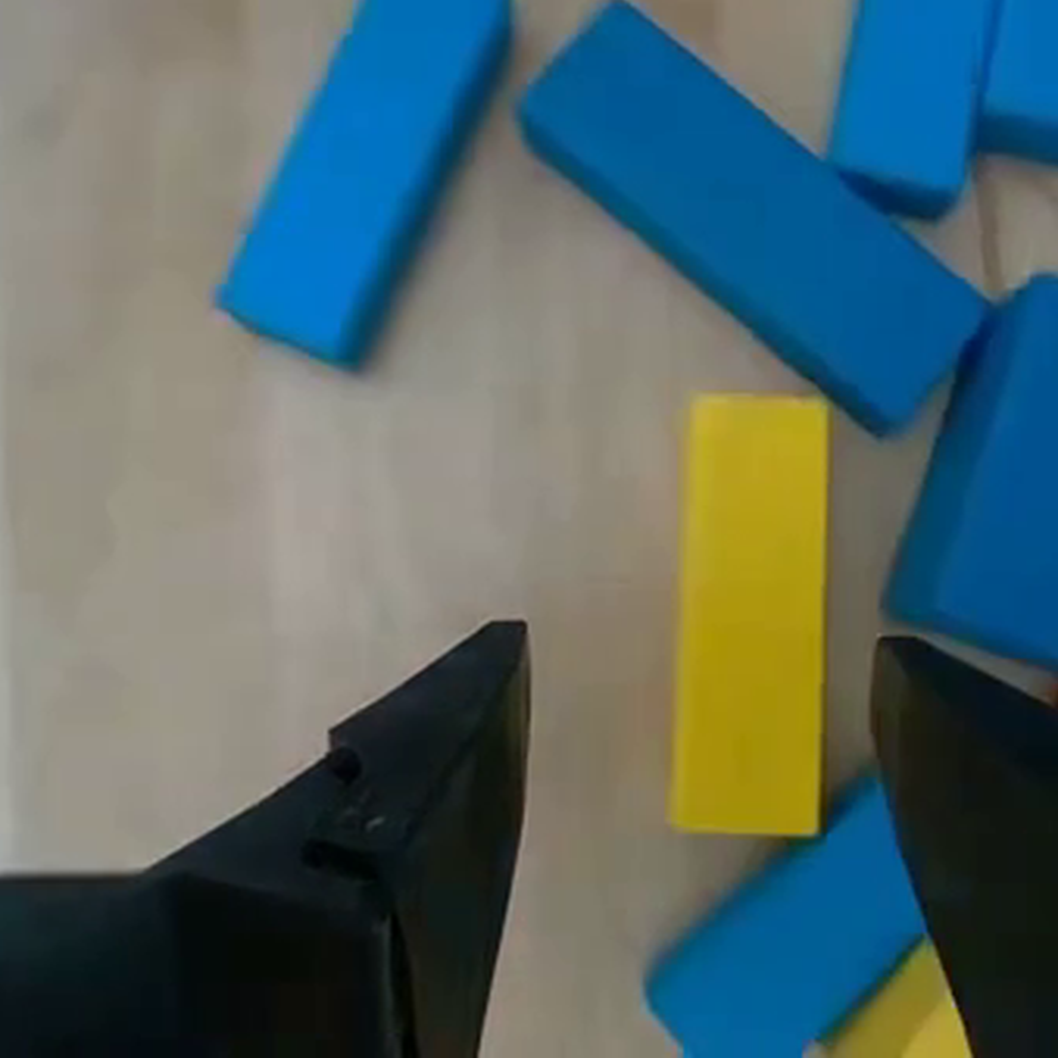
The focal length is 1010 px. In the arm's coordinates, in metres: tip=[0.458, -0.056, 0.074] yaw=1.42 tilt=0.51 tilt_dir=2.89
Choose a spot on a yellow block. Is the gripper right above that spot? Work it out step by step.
Yellow block: at (750, 613)
Where the gripper would land: (678, 677)
Offset right in the image ≈ 0.012 m
Offset up in the image ≈ 0.011 m
Image right, in the arm's axes = (cos(yaw), sin(yaw)) = (cos(1.42), sin(1.42)) = (0.150, 0.989)
Image up, in the arm's axes = (-sin(yaw), cos(yaw)) = (-0.989, 0.150)
Move = offset right × image right + offset up × image up = 0.012 × (0.150, 0.989) + 0.011 × (-0.989, 0.150) = (-0.009, 0.014) m
Target = tip + move = (0.458, -0.056) + (-0.009, 0.014) = (0.449, -0.042) m
Length of the move = √((-0.009)² + 0.014²) = 0.017 m
Lined up (within 0.02 m)? 0.017 < 0.02, so yes
